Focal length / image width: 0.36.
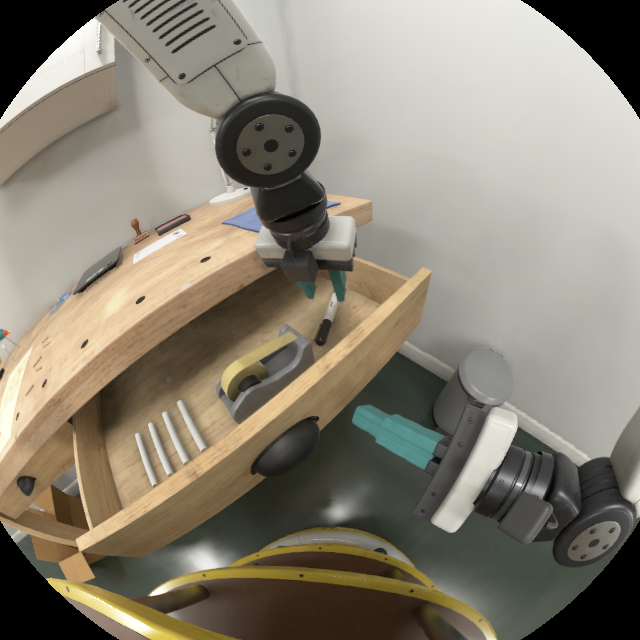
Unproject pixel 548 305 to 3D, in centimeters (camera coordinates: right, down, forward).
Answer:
(75.2, -4.8, 47.8)

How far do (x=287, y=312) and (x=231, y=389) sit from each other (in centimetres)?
21.2

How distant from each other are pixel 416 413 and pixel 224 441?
3.269 feet

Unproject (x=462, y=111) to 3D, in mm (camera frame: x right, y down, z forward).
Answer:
(409, -598, 361)

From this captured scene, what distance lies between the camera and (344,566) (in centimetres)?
27.5

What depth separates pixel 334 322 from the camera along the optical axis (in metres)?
0.411

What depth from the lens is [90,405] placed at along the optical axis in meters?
0.264

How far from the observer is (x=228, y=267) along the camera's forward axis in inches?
11.59

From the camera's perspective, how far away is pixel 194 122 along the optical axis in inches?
19.88

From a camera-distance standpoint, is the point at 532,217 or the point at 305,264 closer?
the point at 305,264

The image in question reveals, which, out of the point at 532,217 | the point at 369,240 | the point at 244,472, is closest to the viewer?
the point at 244,472

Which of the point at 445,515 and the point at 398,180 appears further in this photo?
the point at 398,180

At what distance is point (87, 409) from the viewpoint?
247 mm

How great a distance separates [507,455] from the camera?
0.107 m

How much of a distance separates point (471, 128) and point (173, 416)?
978 millimetres

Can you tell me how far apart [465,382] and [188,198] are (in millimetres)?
1180

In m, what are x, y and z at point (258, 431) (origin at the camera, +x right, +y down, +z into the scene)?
(-0.053, 0.097, 0.176)

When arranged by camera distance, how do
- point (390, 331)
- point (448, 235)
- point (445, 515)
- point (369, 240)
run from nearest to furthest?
point (445, 515)
point (390, 331)
point (448, 235)
point (369, 240)

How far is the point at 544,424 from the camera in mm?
623

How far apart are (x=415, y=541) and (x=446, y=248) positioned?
3.696ft

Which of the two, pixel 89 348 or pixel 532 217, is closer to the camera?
pixel 89 348

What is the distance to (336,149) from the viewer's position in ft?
2.504

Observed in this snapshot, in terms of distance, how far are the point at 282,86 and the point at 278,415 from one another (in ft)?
3.899
